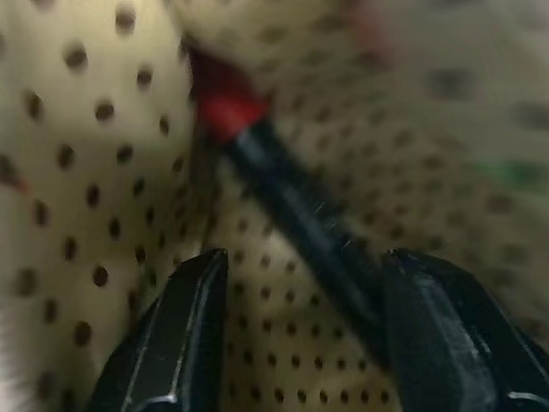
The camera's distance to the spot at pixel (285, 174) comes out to 11.5 cm.
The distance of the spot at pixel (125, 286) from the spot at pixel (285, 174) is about 5.3 cm.
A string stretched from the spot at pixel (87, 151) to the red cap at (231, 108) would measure 4.4 cm.
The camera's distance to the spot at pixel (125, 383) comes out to 6.0 cm.
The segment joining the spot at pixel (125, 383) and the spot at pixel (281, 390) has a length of 6.8 cm.
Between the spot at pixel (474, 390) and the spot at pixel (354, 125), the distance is 7.3 cm.
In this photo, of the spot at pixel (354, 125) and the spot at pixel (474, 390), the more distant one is the spot at pixel (354, 125).
